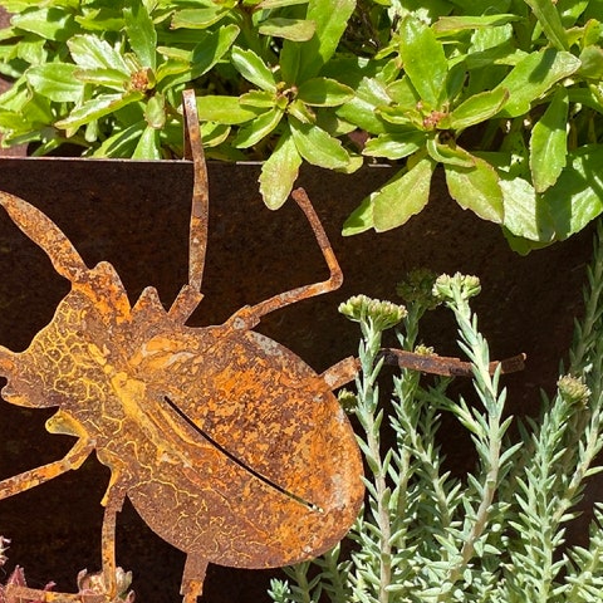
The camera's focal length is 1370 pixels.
the metal garden ornament stake z distance from camera ... 0.518 m
depth to the beetle leg @ <196, 212> ... 0.510 m
deeper of the spot at pixel <148, 575> and the beetle head @ <50, 342> ... the spot at pixel <148, 575>
camera range to the beetle abdomen ... 0.518 m
depth of the spot at pixel <191, 67> ... 0.549 m
lens-to-broad green leaf @ <549, 142> distance ... 0.520 m
the spot at pixel <459, 253> z distance from camera ... 0.589 m
